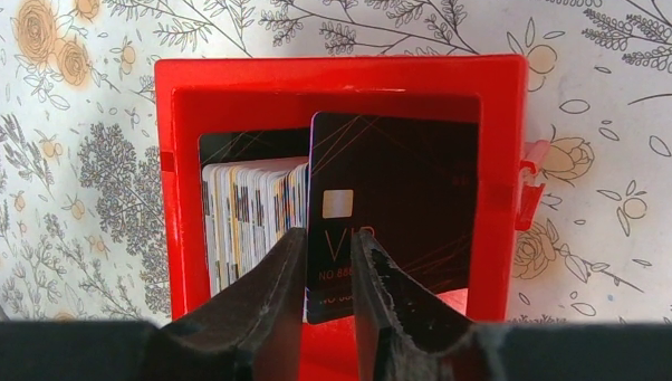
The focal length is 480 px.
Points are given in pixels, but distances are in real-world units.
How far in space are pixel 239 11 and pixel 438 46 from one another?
0.10 m

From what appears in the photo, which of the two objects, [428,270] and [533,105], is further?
[533,105]

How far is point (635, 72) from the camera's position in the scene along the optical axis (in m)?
0.17

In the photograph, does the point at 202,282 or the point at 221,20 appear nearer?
the point at 202,282

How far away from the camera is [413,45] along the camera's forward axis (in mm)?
199

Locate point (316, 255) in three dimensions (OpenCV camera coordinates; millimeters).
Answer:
(-6, 19, 144)

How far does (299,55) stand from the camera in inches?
8.82

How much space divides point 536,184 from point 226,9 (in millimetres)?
167

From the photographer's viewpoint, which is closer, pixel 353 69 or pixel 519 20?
pixel 353 69

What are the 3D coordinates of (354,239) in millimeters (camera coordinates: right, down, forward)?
(5, 14, 135)

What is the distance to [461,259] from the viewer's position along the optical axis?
0.17 metres

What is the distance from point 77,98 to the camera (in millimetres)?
303

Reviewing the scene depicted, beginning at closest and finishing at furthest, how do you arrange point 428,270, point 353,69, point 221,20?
point 353,69
point 428,270
point 221,20

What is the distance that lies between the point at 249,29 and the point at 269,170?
0.345 feet

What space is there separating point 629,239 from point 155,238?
9.75 inches

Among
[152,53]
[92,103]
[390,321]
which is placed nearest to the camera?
[390,321]

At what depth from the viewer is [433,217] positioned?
157 millimetres

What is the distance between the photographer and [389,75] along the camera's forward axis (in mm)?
129

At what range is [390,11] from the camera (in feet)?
0.66

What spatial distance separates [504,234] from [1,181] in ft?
1.25

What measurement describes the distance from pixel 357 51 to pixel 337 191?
0.09m

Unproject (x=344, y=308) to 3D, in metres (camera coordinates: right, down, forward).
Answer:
(0.003, 0.038, 0.156)

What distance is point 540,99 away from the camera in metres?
0.18
